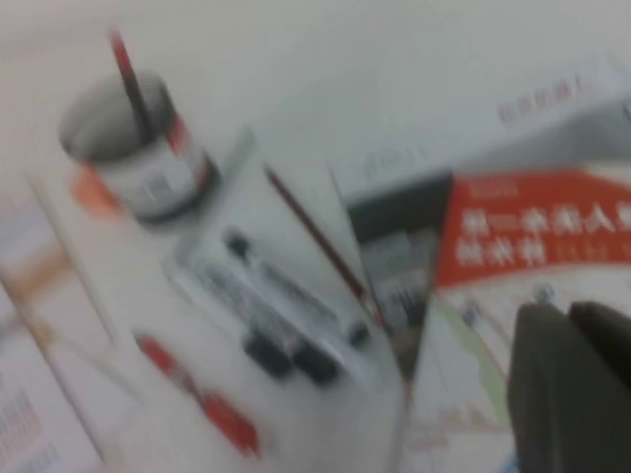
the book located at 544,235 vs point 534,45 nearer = The book located at 544,235
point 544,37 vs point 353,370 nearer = Point 353,370
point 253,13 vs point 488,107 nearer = Point 488,107
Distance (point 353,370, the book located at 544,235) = 13.7cm
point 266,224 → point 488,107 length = 18.5cm
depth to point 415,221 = 47.1cm
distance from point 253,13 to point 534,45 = 31.2cm
